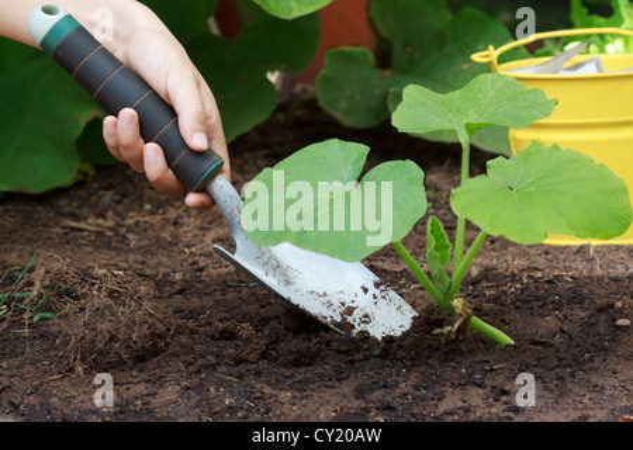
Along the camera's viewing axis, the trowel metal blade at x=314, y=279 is 698 millimetres out.
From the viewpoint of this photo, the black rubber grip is 692 millimetres away.
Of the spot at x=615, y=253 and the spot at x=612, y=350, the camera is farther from the spot at x=615, y=253.
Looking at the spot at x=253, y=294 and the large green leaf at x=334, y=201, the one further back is the spot at x=253, y=294.
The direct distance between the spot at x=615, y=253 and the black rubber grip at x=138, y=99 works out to 335 millimetres.
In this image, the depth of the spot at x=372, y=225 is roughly 589 millimetres.
